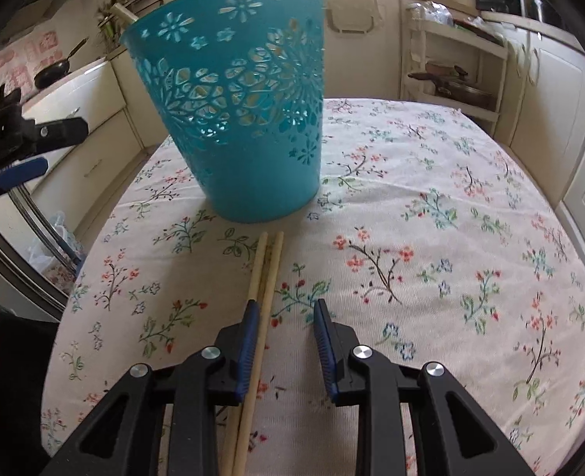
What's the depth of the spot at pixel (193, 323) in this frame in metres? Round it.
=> 0.13 m.
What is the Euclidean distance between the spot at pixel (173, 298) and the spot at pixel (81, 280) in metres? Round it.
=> 0.12 m.
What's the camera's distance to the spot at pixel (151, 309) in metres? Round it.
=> 0.14 m.
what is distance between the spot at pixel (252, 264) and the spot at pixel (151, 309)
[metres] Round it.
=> 0.08 m.
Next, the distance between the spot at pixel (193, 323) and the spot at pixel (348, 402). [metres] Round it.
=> 0.10 m.
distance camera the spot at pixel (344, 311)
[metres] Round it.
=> 0.13 m.
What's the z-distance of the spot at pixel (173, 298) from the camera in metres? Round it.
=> 0.14 m.
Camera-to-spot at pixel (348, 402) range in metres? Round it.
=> 0.06 m.
